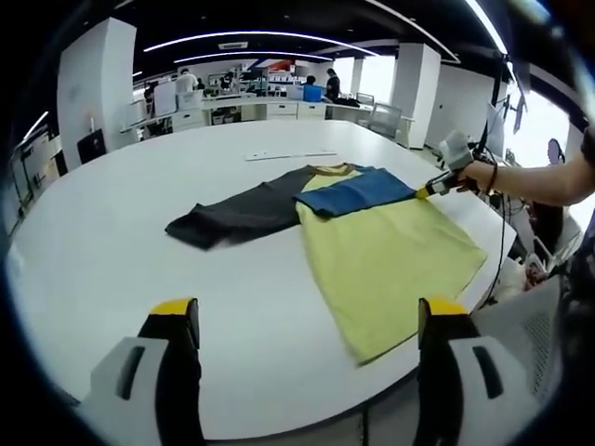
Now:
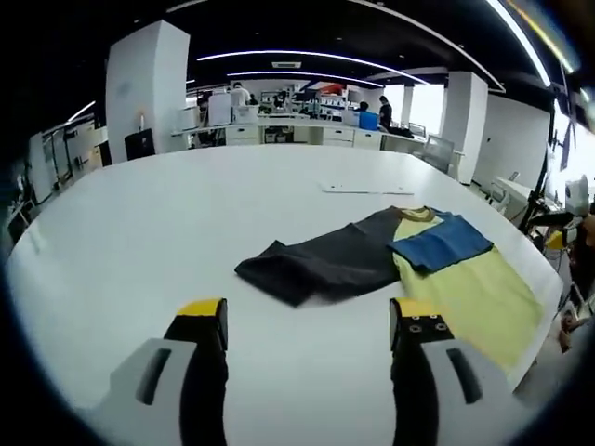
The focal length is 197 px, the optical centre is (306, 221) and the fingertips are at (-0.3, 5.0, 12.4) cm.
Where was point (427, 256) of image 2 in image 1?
[333, 204]
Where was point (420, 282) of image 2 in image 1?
[321, 225]
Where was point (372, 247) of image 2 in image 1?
[278, 199]
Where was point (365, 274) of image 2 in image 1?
[268, 220]
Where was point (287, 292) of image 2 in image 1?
[201, 240]
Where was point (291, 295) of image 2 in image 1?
[204, 241]
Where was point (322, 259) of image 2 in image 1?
[232, 212]
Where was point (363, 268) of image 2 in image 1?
[266, 216]
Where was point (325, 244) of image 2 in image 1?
[237, 201]
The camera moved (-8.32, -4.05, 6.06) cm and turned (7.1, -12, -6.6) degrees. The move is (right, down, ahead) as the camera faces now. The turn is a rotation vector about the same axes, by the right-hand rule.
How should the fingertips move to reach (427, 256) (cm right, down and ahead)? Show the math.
Match in image 1: (333, 204)
Lens distortion: too large to triangulate
Depth by eye ≈ 29.0 cm
Right of the camera ≈ 20.8 cm
Down from the camera ≈ 6.2 cm
From the fingertips = (right, down, depth) - fingertips = (20.8, 6.2, 29.0) - (-0.3, 5.0, 12.4) = (21.1, 1.2, 16.6) cm
Would the fingertips close on that exact spot? no
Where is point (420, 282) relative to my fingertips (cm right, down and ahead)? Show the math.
Match in image 1: (321, 225)
Lens distortion: too large to triangulate
Depth by eye ≈ 24.9 cm
Right of the camera ≈ 17.1 cm
Down from the camera ≈ 9.3 cm
From the fingertips = (right, down, depth) - fingertips = (17.1, 9.3, 24.9) - (-0.3, 5.0, 12.4) = (17.4, 4.3, 12.5) cm
Would the fingertips close on that exact spot? no
